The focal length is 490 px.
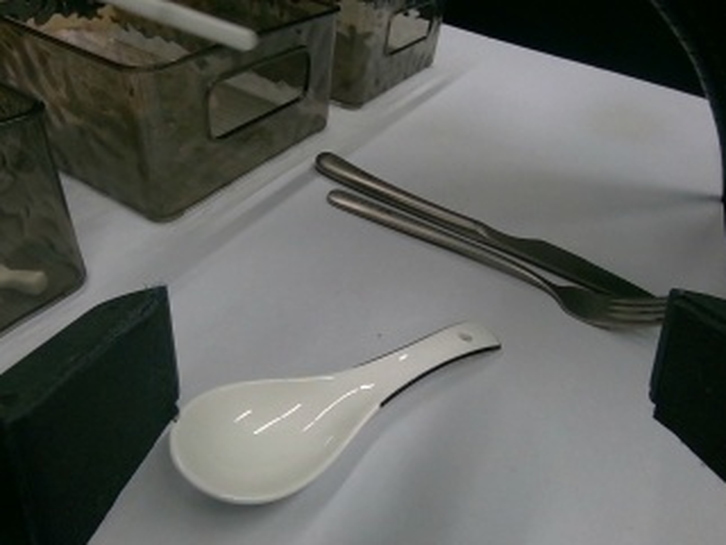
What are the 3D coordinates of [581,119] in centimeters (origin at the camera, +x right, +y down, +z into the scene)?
(18.5, -12.9, 41.1)

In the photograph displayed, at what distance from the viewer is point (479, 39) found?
529mm

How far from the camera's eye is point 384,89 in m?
0.392

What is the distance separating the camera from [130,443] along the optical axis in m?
0.074

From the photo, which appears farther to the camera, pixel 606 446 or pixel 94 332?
pixel 606 446

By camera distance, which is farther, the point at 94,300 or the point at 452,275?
the point at 452,275

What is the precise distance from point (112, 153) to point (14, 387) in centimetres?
20.1

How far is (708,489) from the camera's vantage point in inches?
6.98

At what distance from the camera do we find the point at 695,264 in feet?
0.916

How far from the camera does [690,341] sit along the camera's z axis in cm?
7.6

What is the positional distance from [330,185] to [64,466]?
24.2 cm

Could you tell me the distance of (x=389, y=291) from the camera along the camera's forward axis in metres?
0.232

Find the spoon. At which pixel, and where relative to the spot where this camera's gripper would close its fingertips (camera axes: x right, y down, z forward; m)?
(275, 437), offset (-0.041, 0.048, 0.054)

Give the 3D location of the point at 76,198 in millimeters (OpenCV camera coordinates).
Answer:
(-146, -38, 252)

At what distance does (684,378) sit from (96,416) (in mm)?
88

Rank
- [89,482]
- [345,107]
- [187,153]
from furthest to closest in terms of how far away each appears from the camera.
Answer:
[345,107]
[187,153]
[89,482]

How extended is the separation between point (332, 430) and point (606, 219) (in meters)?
0.226

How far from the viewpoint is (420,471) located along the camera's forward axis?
0.169 m
